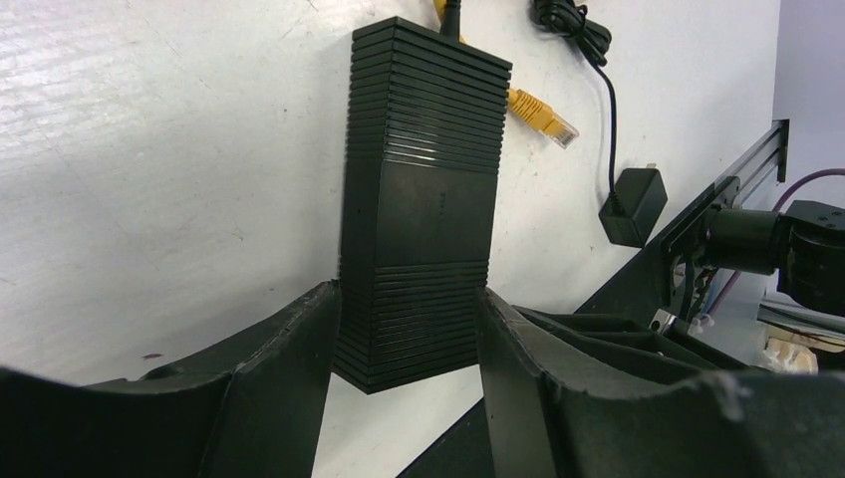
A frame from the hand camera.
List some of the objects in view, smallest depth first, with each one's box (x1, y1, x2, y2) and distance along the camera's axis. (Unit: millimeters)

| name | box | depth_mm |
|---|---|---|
| yellow ethernet cable | [432, 0, 579, 148] | 230 |
| black power adapter | [599, 167, 668, 248] | 297 |

